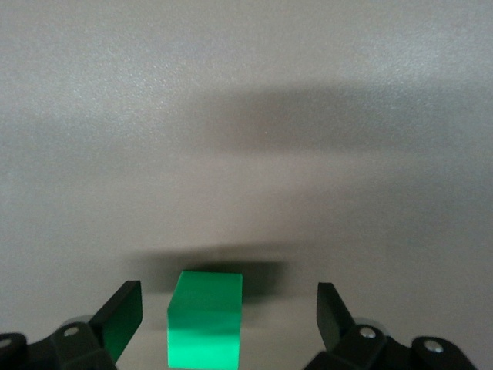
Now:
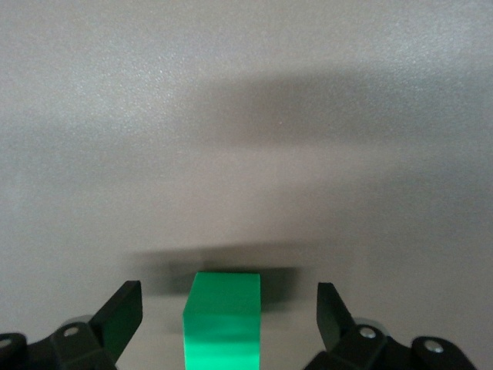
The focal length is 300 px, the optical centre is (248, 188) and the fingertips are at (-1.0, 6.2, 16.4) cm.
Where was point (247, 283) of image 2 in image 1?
[229, 282]
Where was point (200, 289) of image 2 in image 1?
[184, 287]
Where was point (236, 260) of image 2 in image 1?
[220, 260]
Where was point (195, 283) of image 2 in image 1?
[179, 281]
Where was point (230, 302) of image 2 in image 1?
[213, 299]
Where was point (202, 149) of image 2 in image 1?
[191, 154]
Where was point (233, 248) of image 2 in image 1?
[218, 249]
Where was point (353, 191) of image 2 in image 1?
[331, 198]
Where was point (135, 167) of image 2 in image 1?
[126, 169]
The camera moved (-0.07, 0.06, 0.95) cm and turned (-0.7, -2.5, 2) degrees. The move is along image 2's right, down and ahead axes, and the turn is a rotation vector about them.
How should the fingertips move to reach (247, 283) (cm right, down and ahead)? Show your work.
Match in image 1: (229, 282)
Lens distortion: small
With the camera's turn undone = (229, 282) rotated by (0.7, 2.5, -2) degrees = (245, 278)
Shift in y = 278 − 283 = -5 px, too small to triangulate
Depth by eye ≈ 15.2 cm
Right of the camera = (x − centre x) × depth / focal length = (247 − 248) × 15.2 / 300 = -0.1 cm
Down from the camera = (y − centre y) × depth / focal length = (283 − 188) × 15.2 / 300 = 4.8 cm
Offset = (right, down, depth) − fingertips = (-0.1, 4.8, 15.2) − (-1.0, 6.2, 16.4) = (0.9, -1.4, -1.2) cm
Between the fingers? maybe
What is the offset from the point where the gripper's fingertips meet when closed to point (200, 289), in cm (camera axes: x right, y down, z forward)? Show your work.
Match in image 1: (184, 287)
Lens distortion: small
With the camera's turn undone = (184, 287) rotated by (0.7, 2.5, -2) degrees = (201, 284)
Shift in y = 284 − 289 = -5 px, too small to triangulate
Depth by eye ≈ 14.7 cm
Right of the camera = (x − centre x) × depth / focal length = (200 − 248) × 14.7 / 300 = -2.4 cm
Down from the camera = (y − centre y) × depth / focal length = (289 − 188) × 14.7 / 300 = 4.9 cm
Offset = (right, down, depth) − fingertips = (-2.4, 4.9, 14.7) − (-1.0, 6.2, 16.4) = (-1.4, -1.3, -1.7) cm
Between the fingers? maybe
